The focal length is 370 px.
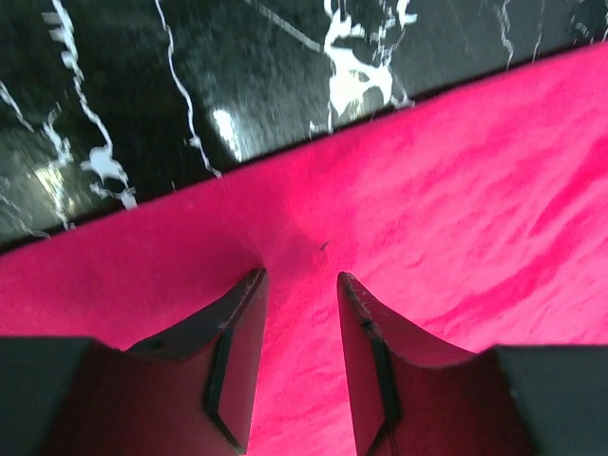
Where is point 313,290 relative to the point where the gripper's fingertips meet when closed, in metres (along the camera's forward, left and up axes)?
(0.017, -0.006, -0.007)

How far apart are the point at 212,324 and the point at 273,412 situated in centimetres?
12.1

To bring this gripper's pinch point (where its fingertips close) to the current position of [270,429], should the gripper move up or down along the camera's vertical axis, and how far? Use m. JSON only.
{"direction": "down", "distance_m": 0.084}

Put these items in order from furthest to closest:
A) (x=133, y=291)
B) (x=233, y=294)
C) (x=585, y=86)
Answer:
(x=585, y=86)
(x=133, y=291)
(x=233, y=294)

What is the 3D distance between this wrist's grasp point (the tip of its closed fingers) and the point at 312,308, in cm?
2.7

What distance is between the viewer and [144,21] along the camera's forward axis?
4.09 inches

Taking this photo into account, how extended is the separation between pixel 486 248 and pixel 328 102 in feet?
0.426

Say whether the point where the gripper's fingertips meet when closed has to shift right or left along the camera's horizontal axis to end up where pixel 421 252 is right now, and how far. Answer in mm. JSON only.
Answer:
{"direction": "right", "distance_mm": 60}

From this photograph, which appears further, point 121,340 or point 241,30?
point 121,340

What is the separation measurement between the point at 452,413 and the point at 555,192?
0.704 ft

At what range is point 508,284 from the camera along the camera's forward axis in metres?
0.228

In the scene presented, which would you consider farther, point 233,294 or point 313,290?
point 313,290

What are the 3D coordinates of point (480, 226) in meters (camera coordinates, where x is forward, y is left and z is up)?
(0.197, -0.093, 0.003)

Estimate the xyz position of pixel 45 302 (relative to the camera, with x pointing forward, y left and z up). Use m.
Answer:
(0.122, 0.086, -0.024)

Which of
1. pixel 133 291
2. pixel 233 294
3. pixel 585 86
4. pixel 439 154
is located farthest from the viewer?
pixel 585 86

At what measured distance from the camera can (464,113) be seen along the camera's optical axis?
0.162 metres

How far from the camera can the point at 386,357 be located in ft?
0.225

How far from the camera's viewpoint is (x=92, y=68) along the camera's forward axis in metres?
0.103

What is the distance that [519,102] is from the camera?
17.4 centimetres

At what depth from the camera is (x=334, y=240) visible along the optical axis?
0.527 feet

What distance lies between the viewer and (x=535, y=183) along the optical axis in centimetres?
20.1

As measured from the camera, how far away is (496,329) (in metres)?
0.243

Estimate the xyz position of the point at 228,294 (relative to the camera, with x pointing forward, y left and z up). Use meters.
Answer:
(0.113, 0.023, -0.019)

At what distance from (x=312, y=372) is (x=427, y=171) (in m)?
0.113

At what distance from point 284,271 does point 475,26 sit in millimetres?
128

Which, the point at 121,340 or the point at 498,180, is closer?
the point at 121,340
